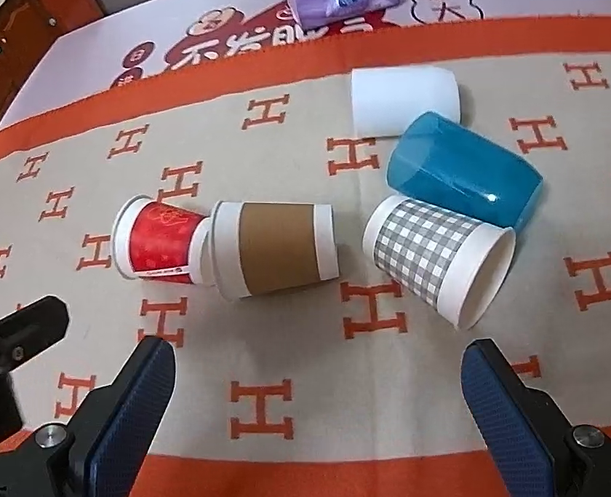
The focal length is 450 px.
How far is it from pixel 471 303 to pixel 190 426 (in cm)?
22.3

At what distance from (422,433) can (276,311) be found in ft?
0.47

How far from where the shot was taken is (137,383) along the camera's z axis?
0.320ft

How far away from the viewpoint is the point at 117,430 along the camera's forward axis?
0.08 m

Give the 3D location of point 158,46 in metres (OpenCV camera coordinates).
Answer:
(-0.229, -0.310, 0.616)

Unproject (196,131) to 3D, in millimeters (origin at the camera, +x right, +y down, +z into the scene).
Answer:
(-122, -130, 478)

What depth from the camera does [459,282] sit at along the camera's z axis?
0.25 metres

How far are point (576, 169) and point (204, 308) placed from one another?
345mm

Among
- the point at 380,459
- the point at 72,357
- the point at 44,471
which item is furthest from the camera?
the point at 72,357

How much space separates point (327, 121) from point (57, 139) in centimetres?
40.2

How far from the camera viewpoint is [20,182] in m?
0.53

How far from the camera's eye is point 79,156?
1.704 feet

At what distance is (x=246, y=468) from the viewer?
0.944 feet

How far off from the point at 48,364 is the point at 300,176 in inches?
11.99

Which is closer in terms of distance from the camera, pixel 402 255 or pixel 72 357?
pixel 402 255

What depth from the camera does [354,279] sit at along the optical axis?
1.122 feet

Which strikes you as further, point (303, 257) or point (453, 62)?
point (453, 62)

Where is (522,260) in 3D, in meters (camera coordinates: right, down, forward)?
(0.166, 0.010, 0.314)

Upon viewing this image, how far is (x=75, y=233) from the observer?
17.63 inches

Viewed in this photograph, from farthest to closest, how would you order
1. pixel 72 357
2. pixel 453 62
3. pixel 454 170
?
1. pixel 453 62
2. pixel 72 357
3. pixel 454 170

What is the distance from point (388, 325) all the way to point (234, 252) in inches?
4.77

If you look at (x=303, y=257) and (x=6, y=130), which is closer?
(x=303, y=257)

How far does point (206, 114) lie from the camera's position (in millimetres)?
491
